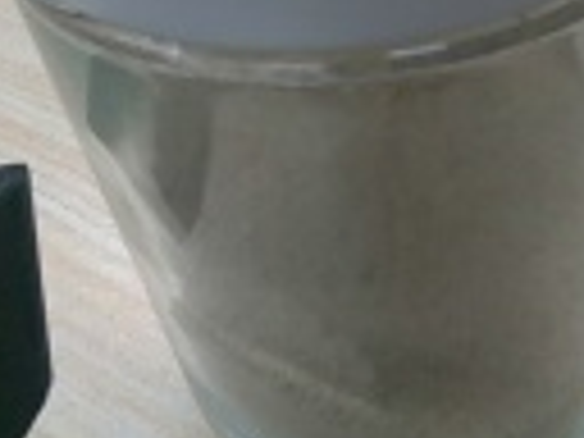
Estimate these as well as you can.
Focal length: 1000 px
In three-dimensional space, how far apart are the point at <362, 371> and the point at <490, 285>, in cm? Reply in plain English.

The point at <362, 371> and the point at <490, 285> are 1.7 cm apart.

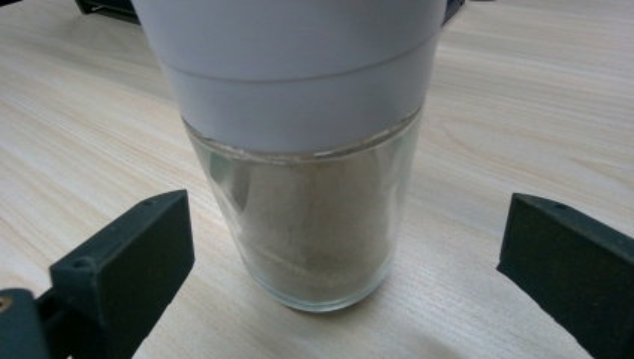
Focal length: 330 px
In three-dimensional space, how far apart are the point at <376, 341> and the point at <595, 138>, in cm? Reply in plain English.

The point at <376, 341> and the point at <595, 138> are 16.1 cm apart.

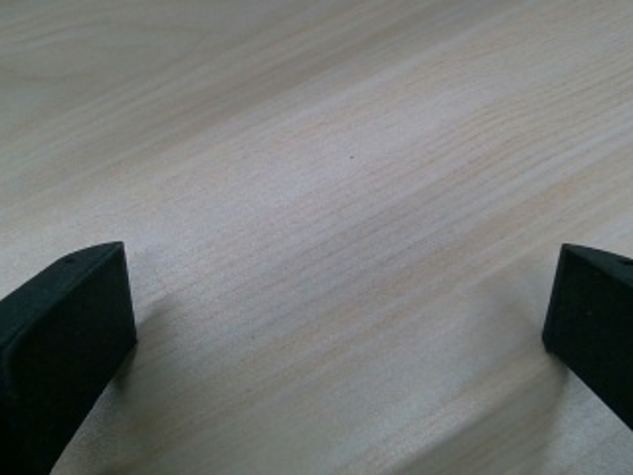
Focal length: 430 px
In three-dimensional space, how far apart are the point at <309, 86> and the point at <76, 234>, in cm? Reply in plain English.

The point at <309, 86> and the point at <76, 234> are 9.8 cm apart.

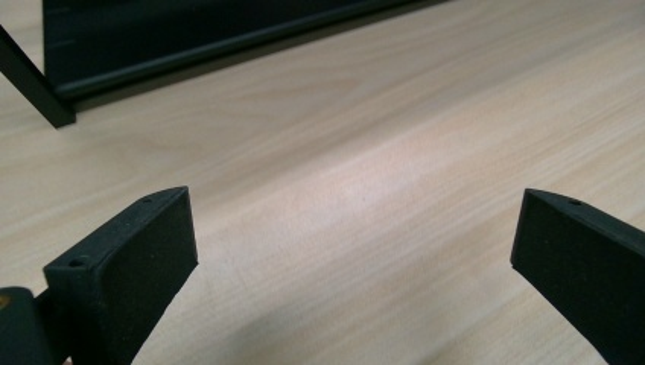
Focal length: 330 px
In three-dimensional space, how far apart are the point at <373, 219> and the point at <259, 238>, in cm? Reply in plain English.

The point at <373, 219> and the point at <259, 238> are 6.8 cm apart.

